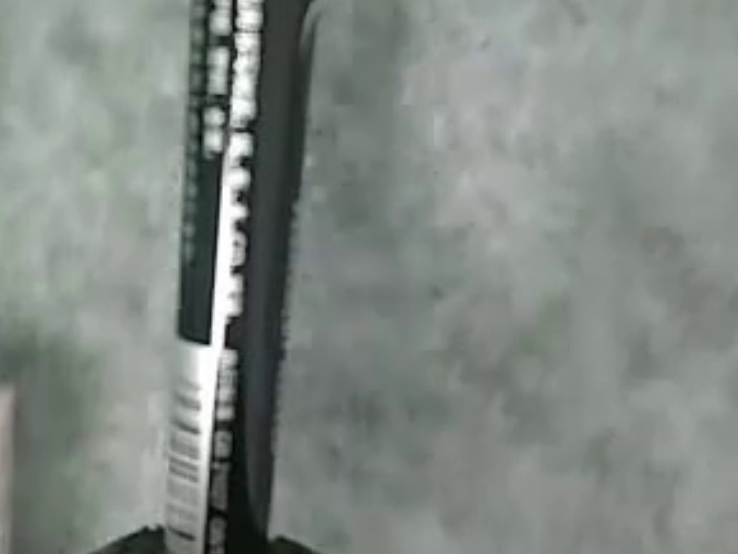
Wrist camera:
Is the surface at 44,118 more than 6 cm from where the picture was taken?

yes

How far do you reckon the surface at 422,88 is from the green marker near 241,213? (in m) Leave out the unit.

0.03

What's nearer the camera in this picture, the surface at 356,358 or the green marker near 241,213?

green marker near 241,213

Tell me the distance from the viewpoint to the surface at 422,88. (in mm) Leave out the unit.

123

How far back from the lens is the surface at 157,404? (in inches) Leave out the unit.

5

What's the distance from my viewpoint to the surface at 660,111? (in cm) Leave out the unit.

13

